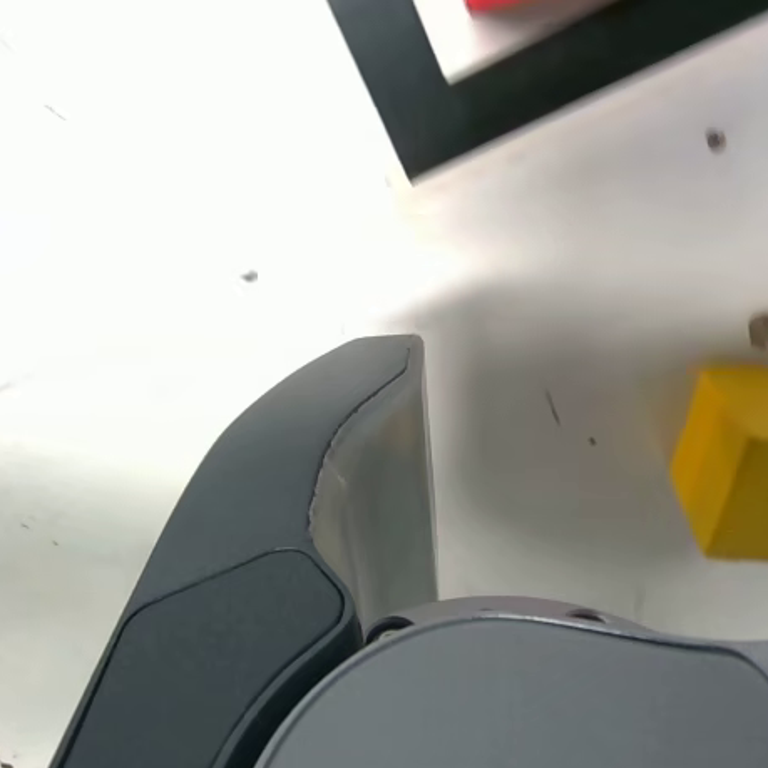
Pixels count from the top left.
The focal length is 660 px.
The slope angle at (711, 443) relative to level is 89°.
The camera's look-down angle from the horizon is 60°.
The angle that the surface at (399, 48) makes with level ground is 0°.
